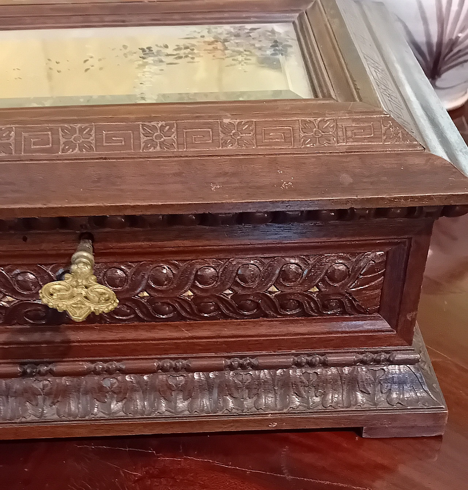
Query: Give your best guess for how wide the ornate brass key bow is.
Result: around 0.032 m
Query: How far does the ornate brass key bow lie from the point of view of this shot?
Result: around 0.348 m
